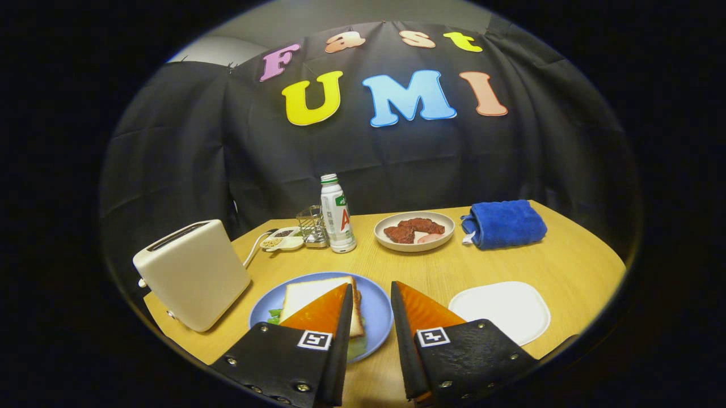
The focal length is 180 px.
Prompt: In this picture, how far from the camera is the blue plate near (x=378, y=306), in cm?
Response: 22.0

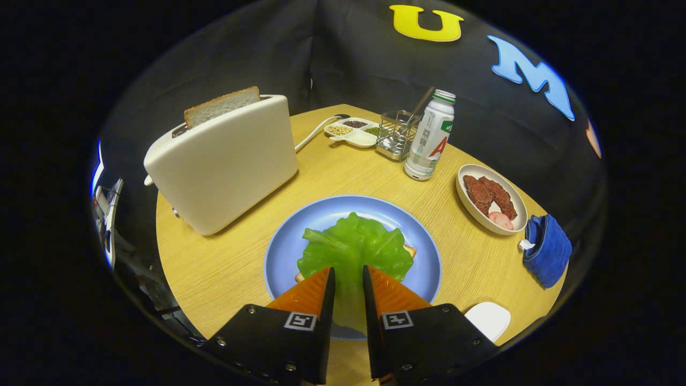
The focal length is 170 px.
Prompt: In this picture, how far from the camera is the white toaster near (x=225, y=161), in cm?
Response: 16.5

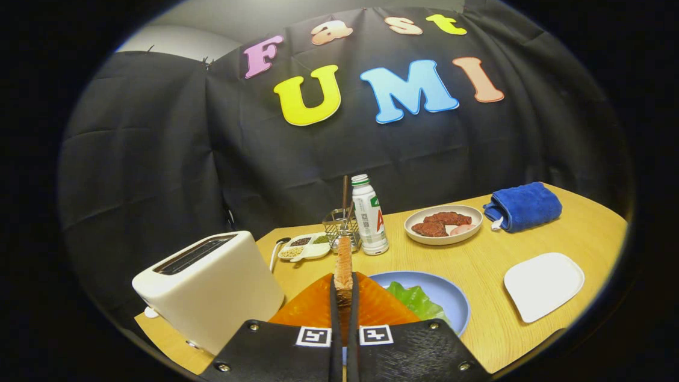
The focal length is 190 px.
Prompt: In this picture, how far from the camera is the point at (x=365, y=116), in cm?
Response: 71.3

